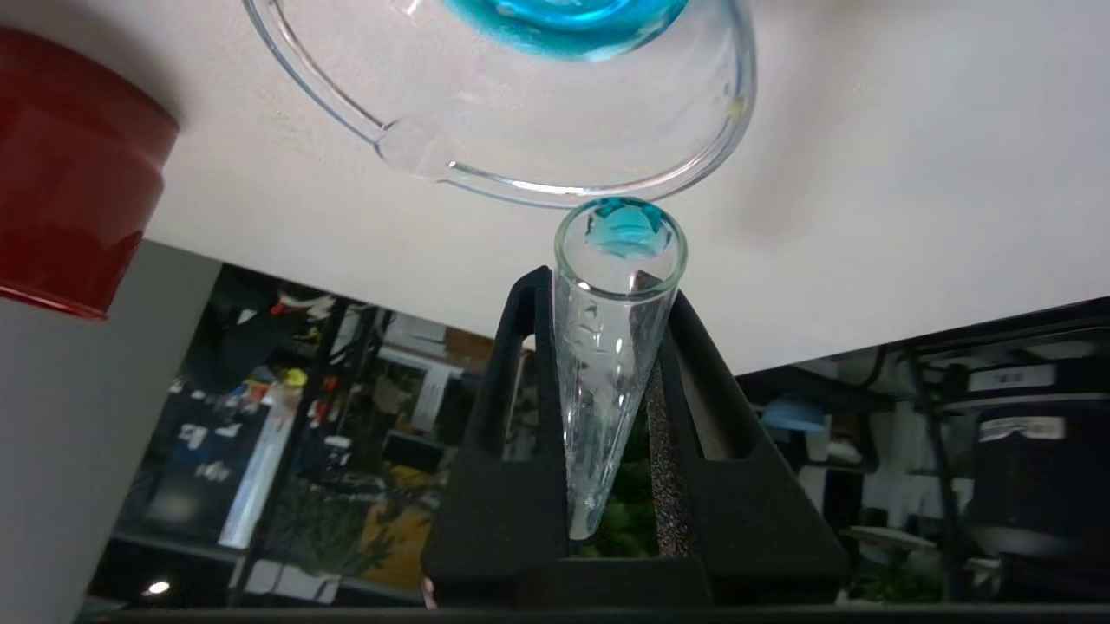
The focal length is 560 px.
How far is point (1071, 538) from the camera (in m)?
0.241
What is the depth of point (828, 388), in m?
2.042
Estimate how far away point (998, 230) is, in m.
0.172
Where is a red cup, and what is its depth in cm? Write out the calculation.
Pixel: (87, 133)
Edges: (89, 60), (89, 317)
Apparent size = 317 − 60 = 257 px
Actual size ≈ 9.7 cm
Distance = focal length × actual size / apparent size = 560 × 9.7 / 257 = 21.1 cm
